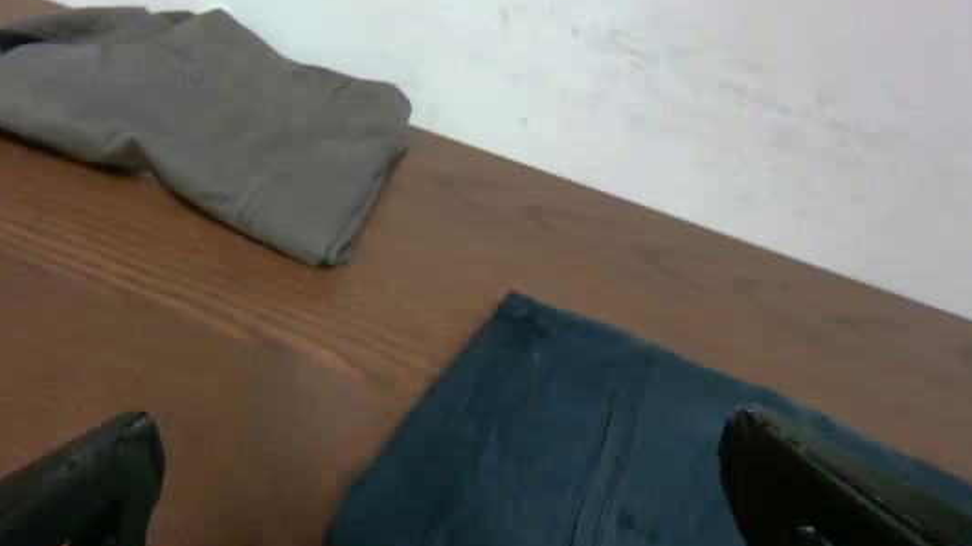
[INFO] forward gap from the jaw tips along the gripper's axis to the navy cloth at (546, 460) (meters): 0.152
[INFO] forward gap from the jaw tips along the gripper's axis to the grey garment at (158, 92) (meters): 0.355
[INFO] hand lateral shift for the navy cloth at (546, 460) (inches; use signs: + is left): -2.1
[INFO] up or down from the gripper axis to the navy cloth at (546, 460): down
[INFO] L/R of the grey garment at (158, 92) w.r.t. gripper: left
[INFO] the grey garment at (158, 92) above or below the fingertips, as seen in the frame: above
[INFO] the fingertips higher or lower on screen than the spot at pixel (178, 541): higher
